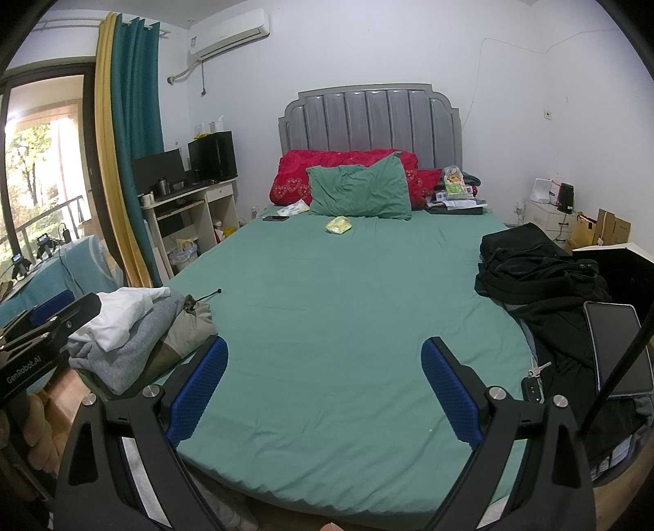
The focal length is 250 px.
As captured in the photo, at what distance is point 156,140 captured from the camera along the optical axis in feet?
5.066

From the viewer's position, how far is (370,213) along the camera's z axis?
4.247ft

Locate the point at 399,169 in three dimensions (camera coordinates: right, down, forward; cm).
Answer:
(38.4, -53.2, 120.8)

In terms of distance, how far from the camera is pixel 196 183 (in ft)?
5.906

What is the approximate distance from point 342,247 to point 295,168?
3.032 feet

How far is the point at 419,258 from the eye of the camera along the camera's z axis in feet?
2.711

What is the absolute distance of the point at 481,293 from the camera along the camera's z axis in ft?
1.939

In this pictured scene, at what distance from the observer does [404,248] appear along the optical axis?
3.014 ft

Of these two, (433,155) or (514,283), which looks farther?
(433,155)

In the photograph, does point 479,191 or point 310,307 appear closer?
point 310,307

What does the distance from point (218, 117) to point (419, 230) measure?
2063 millimetres

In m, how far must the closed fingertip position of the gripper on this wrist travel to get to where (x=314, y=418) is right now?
0.301

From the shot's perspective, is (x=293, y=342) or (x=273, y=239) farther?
(x=273, y=239)

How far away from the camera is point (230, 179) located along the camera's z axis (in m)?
1.944

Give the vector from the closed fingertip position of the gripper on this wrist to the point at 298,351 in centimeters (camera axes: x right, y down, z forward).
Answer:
(-5.9, 13.2, 37.0)

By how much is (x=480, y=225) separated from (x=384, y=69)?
1434 mm

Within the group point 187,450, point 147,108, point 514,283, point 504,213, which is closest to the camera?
point 187,450

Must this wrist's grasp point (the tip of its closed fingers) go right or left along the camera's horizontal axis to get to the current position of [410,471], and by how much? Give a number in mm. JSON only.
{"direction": "right", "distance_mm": 114}

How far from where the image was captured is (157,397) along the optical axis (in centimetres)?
6.2

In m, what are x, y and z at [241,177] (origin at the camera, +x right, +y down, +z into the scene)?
(-0.782, -0.865, 2.122)

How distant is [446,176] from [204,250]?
2006 mm

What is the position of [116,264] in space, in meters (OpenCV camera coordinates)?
(-1.010, -0.027, 0.896)

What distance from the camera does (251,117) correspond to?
1839 mm

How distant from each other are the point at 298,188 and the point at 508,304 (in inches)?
55.55

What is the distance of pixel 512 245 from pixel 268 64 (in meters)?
2.221

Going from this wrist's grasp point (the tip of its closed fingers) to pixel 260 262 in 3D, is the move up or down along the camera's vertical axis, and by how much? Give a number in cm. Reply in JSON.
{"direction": "up", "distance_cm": 6.7}

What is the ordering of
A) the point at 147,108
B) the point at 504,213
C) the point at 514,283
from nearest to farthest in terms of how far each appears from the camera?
the point at 514,283, the point at 147,108, the point at 504,213
